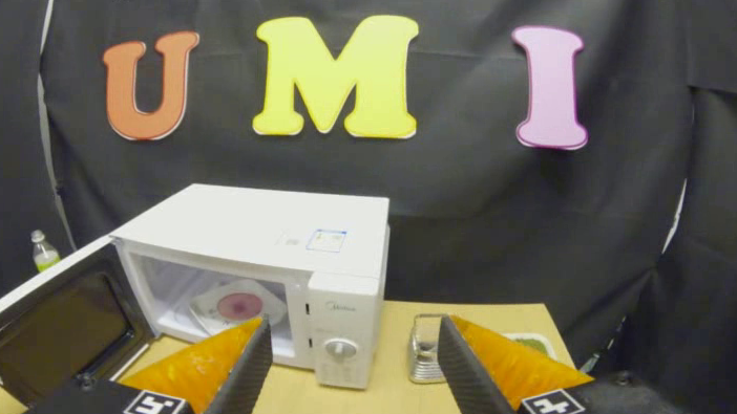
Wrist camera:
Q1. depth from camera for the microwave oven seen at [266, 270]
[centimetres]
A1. approximately 40.4 cm

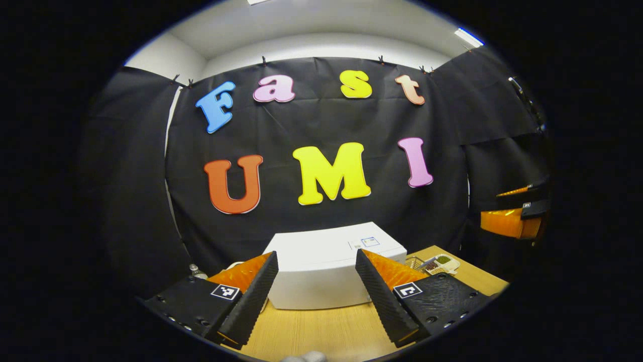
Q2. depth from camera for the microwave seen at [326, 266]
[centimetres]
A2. approximately 32.2 cm

